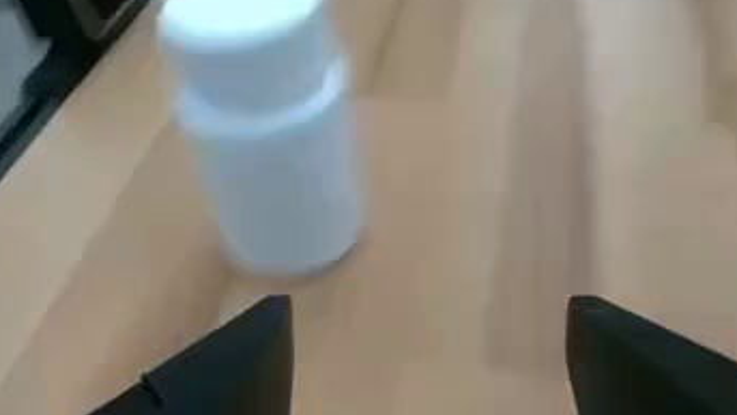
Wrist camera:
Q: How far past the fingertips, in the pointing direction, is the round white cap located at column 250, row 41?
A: 4.6 cm
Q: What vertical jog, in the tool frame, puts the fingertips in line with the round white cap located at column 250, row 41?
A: up: 3.7 cm
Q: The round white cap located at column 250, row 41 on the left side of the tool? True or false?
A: true
